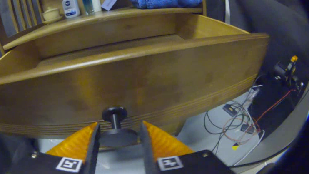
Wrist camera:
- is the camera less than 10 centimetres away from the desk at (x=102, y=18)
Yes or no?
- No.
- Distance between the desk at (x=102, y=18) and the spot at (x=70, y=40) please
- 17.8 centimetres.
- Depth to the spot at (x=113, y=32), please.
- 36.7 centimetres.
